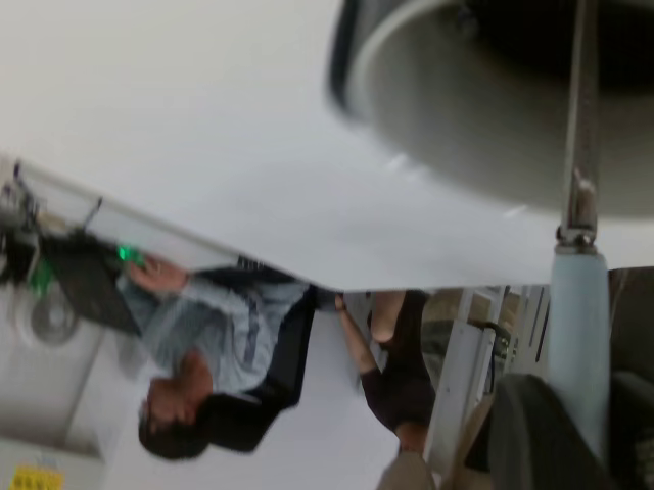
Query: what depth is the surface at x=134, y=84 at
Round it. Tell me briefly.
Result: The camera is 0.36 metres from the surface at x=134, y=84.
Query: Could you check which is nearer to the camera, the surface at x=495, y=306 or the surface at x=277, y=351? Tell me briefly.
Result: The closer one is the surface at x=495, y=306.
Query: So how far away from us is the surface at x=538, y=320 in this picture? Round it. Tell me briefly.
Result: It's roughly 1.23 metres from the lens.
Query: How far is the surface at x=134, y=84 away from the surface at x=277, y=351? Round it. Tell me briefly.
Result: Around 1.76 metres.
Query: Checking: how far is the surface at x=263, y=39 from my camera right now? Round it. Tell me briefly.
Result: Its depth is about 0.27 metres.
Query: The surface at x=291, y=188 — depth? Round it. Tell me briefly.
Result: That's 0.45 metres.
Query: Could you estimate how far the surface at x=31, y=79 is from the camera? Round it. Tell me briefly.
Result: Its depth is about 0.40 metres.
